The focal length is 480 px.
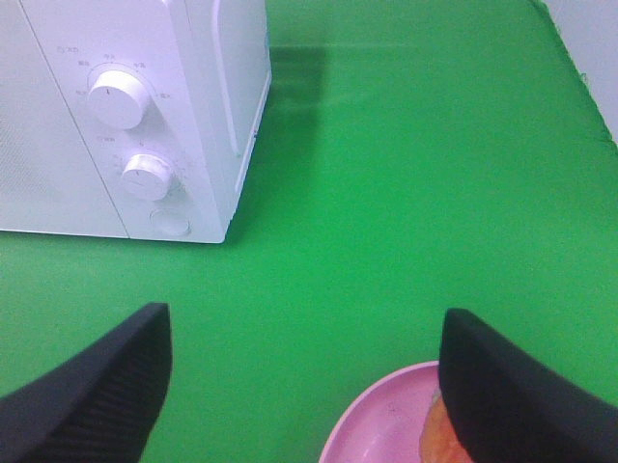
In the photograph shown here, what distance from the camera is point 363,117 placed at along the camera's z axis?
607 mm

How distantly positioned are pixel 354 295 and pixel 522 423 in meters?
0.348

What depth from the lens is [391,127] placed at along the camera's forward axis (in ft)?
1.942

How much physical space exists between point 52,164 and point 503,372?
0.400 m

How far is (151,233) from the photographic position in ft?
1.498

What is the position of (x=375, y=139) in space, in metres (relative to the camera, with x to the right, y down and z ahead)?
(0.080, -0.089, 0.579)

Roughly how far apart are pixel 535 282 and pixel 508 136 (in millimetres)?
207

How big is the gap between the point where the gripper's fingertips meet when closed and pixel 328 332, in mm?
299

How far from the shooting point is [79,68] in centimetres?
32.8

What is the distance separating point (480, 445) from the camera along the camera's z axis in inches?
4.07

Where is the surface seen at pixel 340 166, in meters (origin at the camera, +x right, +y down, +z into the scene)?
(0.036, -0.054, 0.548)

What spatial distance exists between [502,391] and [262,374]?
0.316 meters

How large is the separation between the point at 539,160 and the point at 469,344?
0.502 m

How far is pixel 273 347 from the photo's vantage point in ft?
1.319

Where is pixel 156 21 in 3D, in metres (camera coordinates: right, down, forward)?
(-0.093, -0.118, 0.299)

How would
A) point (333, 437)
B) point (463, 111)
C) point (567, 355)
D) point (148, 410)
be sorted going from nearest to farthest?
point (148, 410) → point (333, 437) → point (567, 355) → point (463, 111)

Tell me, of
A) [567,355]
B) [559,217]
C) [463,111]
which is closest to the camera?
[567,355]

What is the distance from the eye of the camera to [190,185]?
0.403 metres

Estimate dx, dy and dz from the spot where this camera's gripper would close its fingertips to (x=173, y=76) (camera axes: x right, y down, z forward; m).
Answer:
(-0.091, -0.123, 0.206)

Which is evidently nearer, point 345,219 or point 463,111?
point 345,219

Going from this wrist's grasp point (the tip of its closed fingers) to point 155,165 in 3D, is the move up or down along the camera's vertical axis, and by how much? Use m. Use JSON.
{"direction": "up", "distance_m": 0.069}

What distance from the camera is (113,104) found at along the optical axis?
32.7 cm

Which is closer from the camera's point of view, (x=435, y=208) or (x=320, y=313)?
(x=320, y=313)

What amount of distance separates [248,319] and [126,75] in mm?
219

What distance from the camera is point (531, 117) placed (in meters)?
0.600

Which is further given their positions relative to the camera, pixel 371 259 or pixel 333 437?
pixel 371 259

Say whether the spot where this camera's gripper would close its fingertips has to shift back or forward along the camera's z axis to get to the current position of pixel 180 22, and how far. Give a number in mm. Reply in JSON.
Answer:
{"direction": "forward", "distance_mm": 189}
